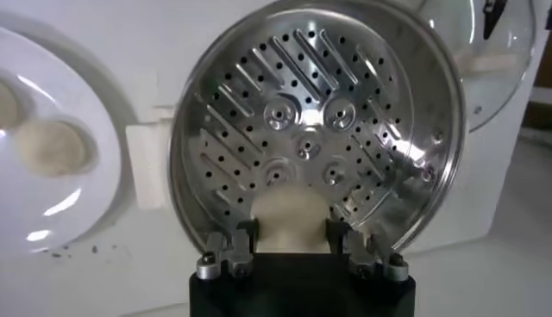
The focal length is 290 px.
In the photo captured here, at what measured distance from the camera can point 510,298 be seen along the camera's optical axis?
0.55 m

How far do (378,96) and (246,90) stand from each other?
15.7cm

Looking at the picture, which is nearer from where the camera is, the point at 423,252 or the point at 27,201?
the point at 27,201

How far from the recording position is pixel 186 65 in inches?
16.11

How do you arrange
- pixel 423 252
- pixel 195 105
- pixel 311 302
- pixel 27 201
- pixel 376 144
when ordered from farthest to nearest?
pixel 423 252 > pixel 27 201 > pixel 376 144 > pixel 195 105 > pixel 311 302

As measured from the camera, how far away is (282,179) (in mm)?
341

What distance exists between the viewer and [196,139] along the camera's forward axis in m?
0.30

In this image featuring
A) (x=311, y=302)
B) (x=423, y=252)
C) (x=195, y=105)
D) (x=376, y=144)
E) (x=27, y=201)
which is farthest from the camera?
(x=423, y=252)

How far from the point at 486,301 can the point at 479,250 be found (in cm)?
16.7

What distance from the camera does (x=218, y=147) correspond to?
12.22 inches

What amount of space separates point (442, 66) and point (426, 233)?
50.0cm

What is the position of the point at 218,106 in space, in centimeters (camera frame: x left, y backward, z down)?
(6.2, -29.4, -5.7)

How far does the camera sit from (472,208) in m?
0.67

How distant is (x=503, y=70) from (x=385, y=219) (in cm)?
34.4

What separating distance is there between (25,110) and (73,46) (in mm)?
107

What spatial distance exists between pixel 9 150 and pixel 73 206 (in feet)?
0.36

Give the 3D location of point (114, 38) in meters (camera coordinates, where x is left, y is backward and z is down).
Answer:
(0.218, -0.375, -0.164)

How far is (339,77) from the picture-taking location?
0.32 m

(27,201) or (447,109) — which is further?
(27,201)

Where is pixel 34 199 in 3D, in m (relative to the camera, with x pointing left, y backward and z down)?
(0.360, -0.416, 0.055)

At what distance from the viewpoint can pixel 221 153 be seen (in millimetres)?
314

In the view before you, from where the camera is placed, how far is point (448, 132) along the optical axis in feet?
1.02

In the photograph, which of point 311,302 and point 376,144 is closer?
point 311,302
